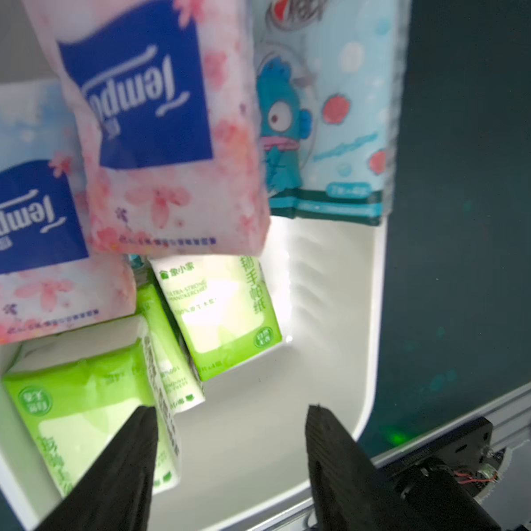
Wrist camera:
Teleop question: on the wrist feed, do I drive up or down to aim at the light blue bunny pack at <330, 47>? Up
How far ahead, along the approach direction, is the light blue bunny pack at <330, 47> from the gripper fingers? 3.4 cm
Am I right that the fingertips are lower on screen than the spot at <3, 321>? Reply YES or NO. YES
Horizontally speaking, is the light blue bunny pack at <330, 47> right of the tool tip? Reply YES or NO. YES
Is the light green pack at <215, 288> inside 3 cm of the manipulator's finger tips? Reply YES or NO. NO
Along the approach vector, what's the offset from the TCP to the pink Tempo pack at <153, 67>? 1.1 cm
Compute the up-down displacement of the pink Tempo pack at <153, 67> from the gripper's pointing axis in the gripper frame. Up 9.3 cm
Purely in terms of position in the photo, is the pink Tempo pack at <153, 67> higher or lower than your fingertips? Higher
